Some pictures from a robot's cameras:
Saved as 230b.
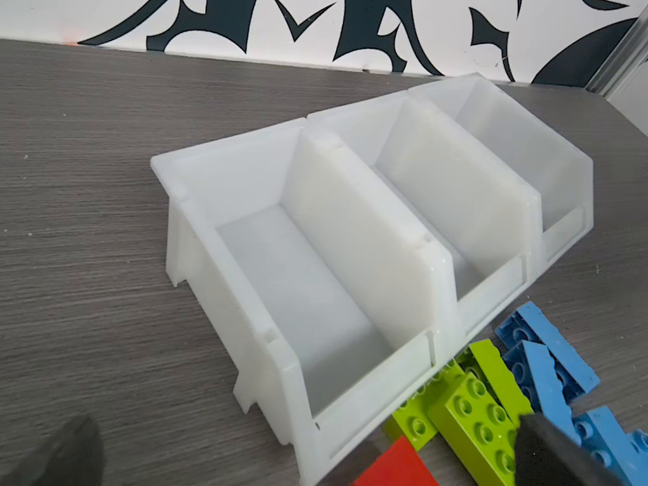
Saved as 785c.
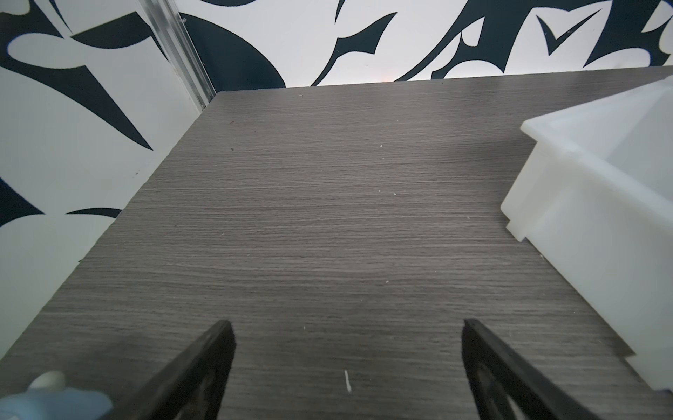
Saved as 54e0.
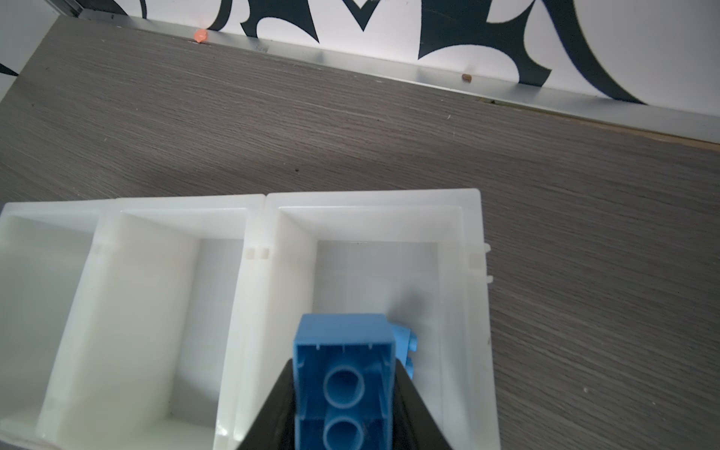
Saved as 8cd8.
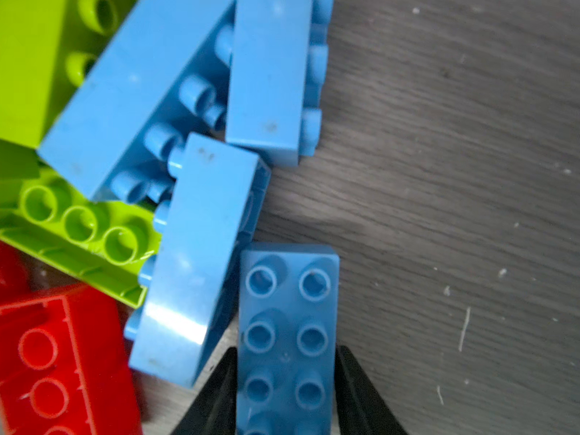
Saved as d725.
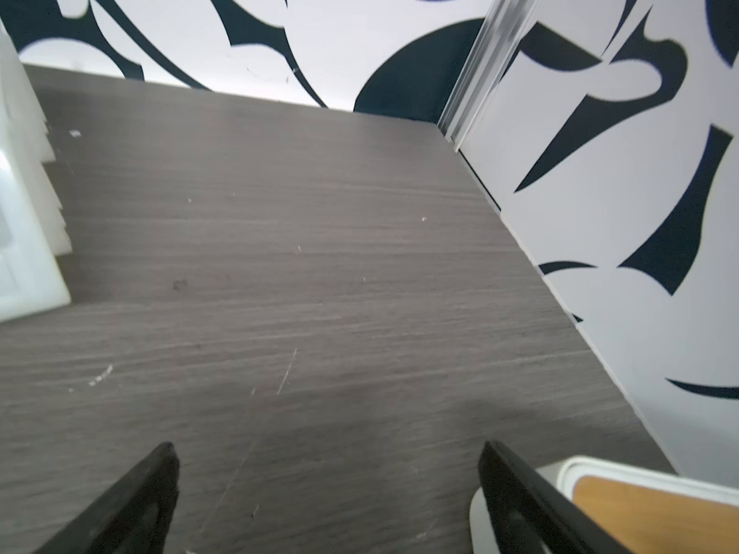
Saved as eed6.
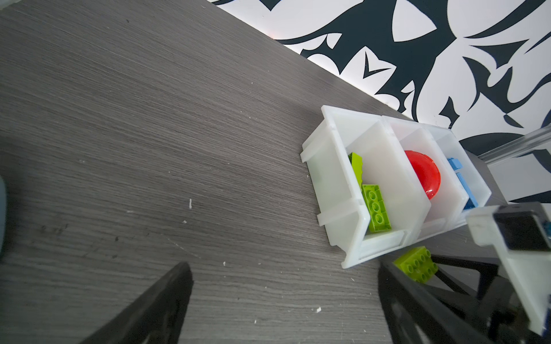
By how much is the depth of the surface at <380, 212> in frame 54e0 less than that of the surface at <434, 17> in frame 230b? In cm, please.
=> 44.1 cm
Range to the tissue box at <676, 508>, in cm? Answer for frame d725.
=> 13.3 cm
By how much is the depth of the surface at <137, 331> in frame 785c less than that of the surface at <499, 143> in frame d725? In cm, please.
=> 27.9 cm
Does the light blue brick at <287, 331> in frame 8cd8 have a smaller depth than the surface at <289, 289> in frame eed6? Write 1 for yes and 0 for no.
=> 1
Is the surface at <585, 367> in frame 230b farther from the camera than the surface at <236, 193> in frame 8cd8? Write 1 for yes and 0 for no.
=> 1
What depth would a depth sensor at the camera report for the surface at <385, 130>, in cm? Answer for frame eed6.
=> 29.5 cm
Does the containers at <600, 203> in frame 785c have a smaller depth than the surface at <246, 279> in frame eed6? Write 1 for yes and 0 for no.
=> 1
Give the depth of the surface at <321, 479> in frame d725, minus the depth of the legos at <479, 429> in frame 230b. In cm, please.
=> -9.8 cm
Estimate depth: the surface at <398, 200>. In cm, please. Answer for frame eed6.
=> 27.5 cm
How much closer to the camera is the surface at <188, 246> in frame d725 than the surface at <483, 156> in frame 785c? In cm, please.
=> 5.0 cm
